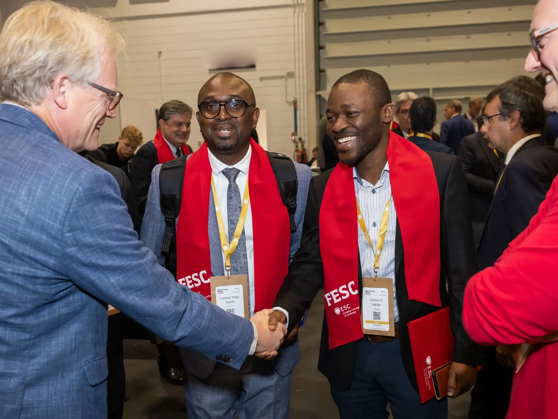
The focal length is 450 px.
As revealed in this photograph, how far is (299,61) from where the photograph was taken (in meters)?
9.28

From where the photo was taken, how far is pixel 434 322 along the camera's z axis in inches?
65.4

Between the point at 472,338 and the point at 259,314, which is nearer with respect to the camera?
the point at 472,338

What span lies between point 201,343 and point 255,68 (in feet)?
28.8

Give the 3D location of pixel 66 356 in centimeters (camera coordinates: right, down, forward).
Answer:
(-51, 35, 107)

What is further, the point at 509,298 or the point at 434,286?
the point at 434,286

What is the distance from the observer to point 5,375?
1.01 metres

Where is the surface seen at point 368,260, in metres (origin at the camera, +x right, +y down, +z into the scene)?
(0.35, 0.20, 1.78)

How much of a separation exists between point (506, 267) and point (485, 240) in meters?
1.64

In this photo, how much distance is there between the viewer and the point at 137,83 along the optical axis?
9.93 metres

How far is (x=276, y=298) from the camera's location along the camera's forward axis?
1832 mm

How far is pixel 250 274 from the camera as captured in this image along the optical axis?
185cm

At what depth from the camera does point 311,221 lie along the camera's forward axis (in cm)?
193

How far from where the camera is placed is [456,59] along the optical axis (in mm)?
9159

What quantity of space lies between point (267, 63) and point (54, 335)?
893 cm

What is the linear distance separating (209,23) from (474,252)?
906cm

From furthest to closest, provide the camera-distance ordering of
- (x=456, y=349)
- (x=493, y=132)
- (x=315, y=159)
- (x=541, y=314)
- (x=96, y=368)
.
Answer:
1. (x=315, y=159)
2. (x=493, y=132)
3. (x=456, y=349)
4. (x=96, y=368)
5. (x=541, y=314)

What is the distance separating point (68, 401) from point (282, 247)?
1023 millimetres

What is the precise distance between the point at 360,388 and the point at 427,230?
656 mm

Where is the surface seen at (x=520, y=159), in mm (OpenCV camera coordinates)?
(1208, -252, 2266)

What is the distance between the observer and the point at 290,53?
30.5 feet

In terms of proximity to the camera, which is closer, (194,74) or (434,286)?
(434,286)

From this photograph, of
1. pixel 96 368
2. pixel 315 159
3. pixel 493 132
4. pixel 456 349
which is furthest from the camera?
pixel 315 159
